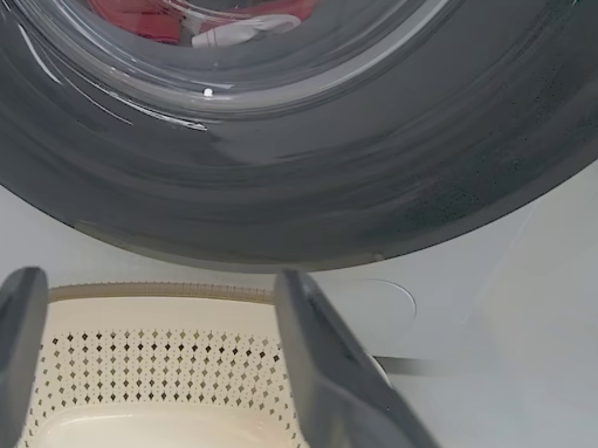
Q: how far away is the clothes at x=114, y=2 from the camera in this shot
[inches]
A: About 15.1 in.
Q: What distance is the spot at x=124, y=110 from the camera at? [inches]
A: Maybe 14.5 in.
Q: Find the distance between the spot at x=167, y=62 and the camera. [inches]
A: The camera is 15.4 in from the spot at x=167, y=62.
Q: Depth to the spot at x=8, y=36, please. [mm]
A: Estimated at 339 mm.
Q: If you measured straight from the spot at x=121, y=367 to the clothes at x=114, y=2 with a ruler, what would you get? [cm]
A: My estimate is 31.0 cm.
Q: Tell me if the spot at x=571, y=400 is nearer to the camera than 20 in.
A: no
